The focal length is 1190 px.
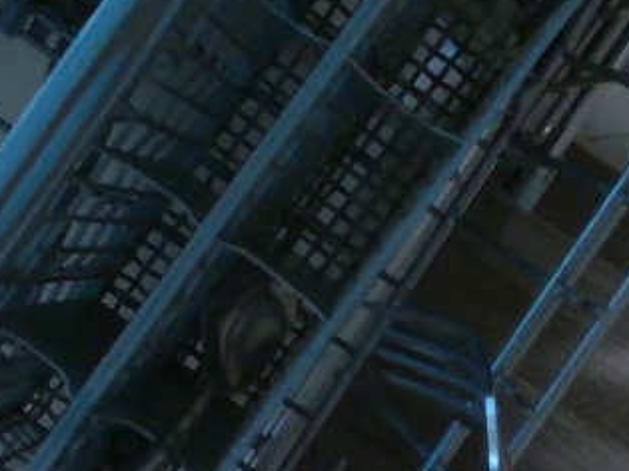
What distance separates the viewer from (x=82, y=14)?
18.52 inches

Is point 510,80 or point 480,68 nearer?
point 510,80

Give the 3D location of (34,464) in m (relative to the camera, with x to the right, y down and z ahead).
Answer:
(-0.077, 0.063, 0.325)

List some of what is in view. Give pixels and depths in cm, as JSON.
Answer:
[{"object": "long cutlery basket", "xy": [230, 226], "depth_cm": 33.4}]

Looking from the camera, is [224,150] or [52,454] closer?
[52,454]

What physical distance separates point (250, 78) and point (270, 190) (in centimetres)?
9.4

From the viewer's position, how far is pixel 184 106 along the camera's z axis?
0.39 m

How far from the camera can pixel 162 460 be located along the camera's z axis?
0.35 meters

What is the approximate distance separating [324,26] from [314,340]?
0.17m

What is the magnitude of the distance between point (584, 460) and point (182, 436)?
3.018 ft

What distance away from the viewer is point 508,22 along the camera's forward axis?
430mm

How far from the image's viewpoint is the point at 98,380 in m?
0.32

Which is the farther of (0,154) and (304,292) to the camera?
(304,292)

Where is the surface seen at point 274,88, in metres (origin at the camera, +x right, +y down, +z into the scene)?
(-0.015, -0.054, 0.447)

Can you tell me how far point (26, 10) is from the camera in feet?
1.49

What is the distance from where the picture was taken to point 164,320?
34.1 cm

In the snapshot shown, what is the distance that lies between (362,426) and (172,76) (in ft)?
2.80

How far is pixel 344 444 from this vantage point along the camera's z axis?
1.17 metres
